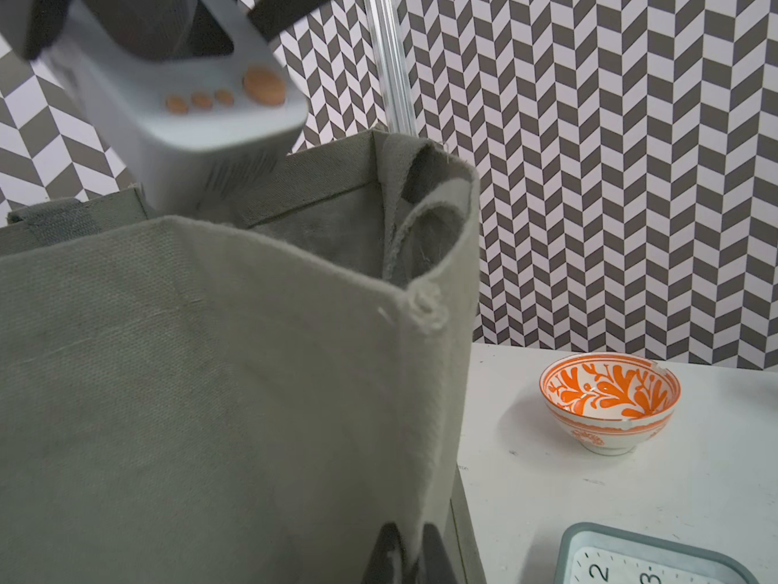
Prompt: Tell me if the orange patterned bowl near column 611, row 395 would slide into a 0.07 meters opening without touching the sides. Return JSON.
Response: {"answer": false}

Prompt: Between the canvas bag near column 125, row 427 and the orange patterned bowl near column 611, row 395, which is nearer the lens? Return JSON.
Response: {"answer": "canvas bag"}

